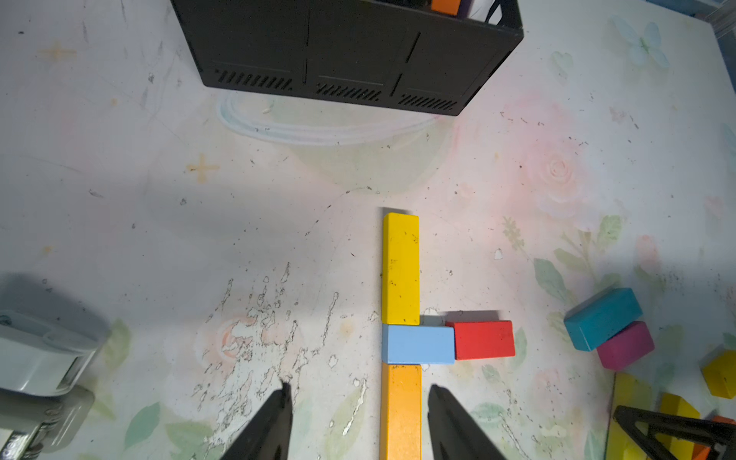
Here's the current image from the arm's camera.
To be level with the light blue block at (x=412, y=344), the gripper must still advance 9.0 centimetres.
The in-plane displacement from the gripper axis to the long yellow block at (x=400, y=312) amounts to 3.1 centimetres right and 5.8 centimetres down.
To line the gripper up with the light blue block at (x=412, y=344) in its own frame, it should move 4.1 centimetres right and 7.8 centimetres down.
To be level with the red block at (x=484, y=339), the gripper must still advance 10.2 centimetres.
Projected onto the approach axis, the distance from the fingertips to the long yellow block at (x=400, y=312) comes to 10.3 centimetres.
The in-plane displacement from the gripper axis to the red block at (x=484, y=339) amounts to 10.7 centimetres right and 8.6 centimetres down.
